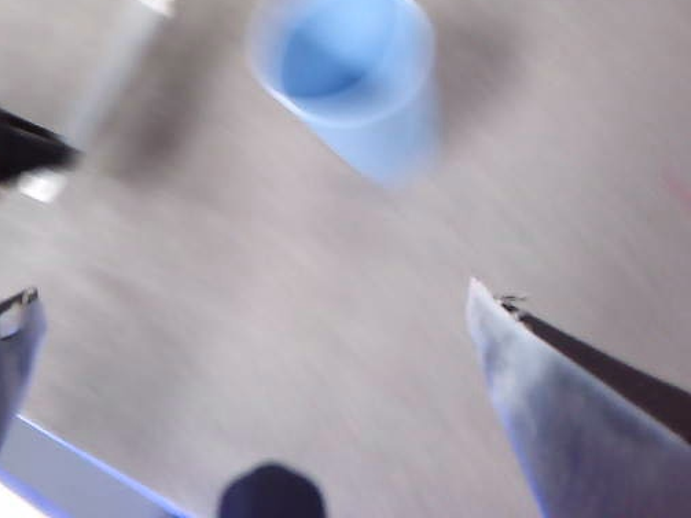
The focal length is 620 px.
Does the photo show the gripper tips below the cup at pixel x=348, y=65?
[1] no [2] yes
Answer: [2]
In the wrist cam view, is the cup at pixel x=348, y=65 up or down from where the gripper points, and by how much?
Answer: up: 4 millimetres
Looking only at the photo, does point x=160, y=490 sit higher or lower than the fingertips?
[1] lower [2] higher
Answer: [1]
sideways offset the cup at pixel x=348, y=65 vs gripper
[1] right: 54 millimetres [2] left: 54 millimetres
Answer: [1]
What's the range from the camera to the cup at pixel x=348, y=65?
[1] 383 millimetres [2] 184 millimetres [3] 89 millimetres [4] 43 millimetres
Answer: [1]
